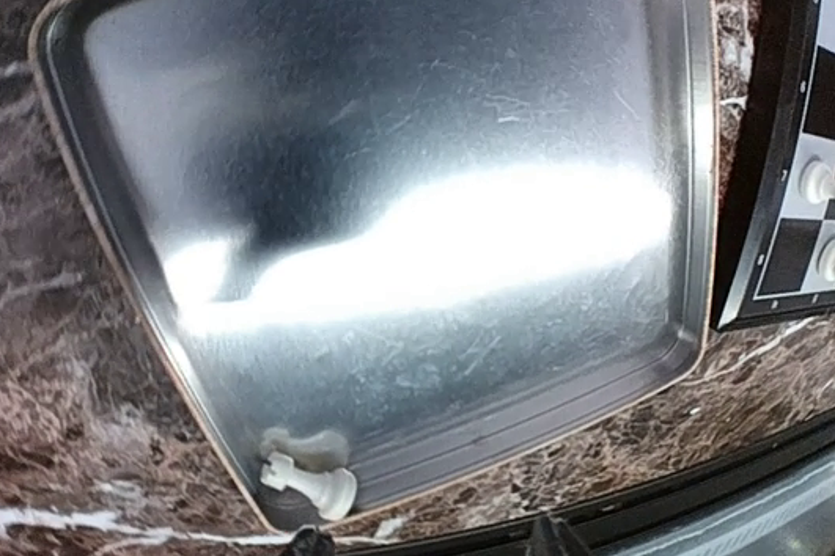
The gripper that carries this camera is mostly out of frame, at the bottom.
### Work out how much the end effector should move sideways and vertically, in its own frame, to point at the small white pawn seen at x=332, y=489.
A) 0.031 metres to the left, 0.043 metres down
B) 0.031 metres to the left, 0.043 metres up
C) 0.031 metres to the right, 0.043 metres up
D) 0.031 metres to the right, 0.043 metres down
A

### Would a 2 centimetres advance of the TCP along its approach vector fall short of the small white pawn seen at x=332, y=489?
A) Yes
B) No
A

